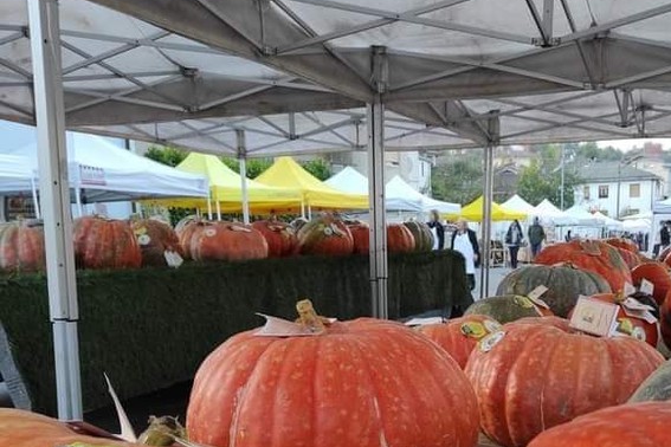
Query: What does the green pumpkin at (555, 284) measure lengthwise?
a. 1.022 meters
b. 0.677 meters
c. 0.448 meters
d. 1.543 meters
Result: c
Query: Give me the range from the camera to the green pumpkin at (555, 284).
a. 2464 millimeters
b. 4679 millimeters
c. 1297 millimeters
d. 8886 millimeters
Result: b
